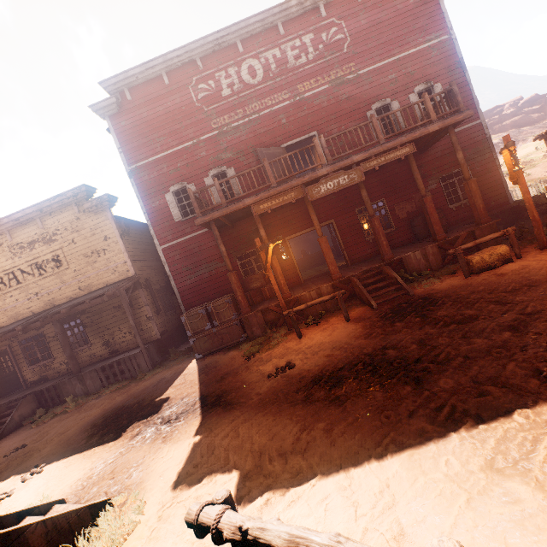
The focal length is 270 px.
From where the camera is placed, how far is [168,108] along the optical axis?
12742 mm

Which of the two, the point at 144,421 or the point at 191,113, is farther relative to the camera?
the point at 191,113

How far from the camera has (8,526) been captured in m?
3.72

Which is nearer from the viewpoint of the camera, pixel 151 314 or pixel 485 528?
pixel 485 528

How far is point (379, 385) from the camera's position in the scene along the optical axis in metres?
4.35

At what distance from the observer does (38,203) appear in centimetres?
1267

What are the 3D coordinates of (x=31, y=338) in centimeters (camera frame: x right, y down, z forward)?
(-1202, 324, 1357)

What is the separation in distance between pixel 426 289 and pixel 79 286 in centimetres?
1483

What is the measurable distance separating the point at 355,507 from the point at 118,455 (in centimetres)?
488

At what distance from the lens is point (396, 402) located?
3.79m

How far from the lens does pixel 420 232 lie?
39.4 feet

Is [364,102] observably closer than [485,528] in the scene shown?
No

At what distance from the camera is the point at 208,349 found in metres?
10.5

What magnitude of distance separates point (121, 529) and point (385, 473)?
3267 mm

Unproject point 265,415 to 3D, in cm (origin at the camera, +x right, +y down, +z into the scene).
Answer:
(-14, 245, 471)

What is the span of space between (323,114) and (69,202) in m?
12.5

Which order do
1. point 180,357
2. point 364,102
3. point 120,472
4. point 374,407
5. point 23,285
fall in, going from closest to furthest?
point 374,407, point 120,472, point 180,357, point 364,102, point 23,285

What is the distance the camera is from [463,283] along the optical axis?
755 centimetres

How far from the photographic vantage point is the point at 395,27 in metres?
12.2

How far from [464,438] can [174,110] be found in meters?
15.1

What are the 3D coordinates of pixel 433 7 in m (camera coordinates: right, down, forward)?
(7.12, -11.83, 12.15)

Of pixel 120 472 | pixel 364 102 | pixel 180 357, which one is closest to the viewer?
pixel 120 472

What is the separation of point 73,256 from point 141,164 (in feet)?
18.0
